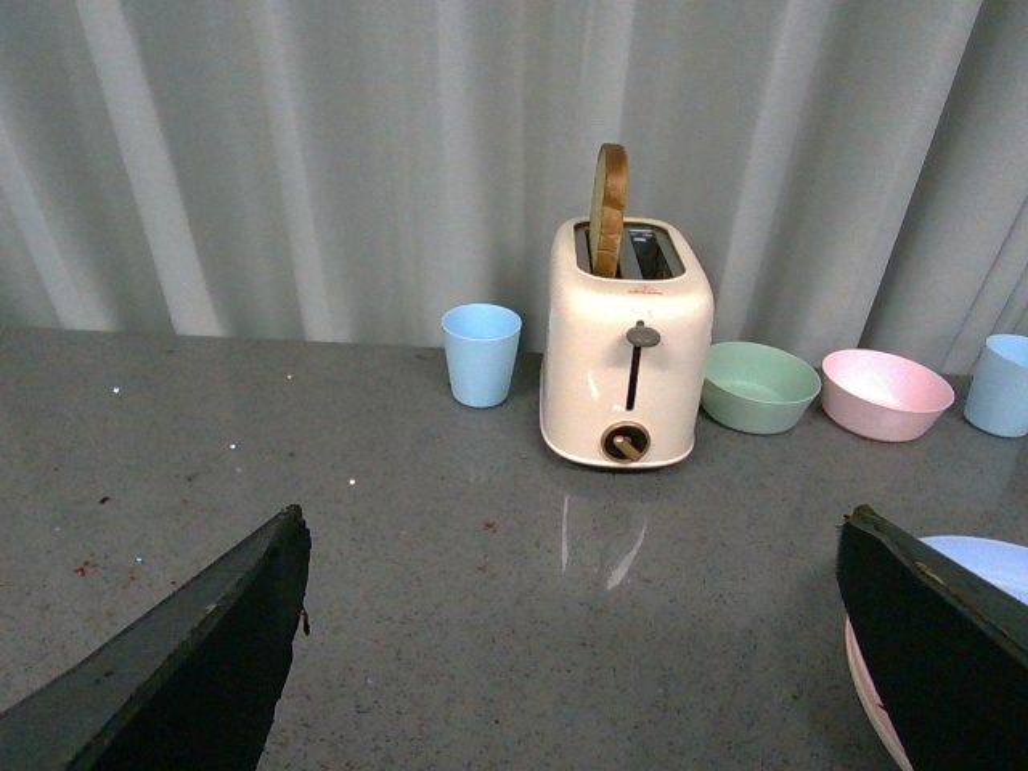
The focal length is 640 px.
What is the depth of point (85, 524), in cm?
49.3
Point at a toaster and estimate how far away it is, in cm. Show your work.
Position in the image: (627, 336)
Edges: (547, 336), (707, 349)
Size in the image = √((707 - 547)² + (349 - 336)²) = 161 px
Actual size ≈ 12.7 cm
Distance from the camera = focal length · actual size / size in the image = 640 · 12.7 / 161 = 50.5 cm
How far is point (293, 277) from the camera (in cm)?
73.7
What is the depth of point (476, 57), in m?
0.59
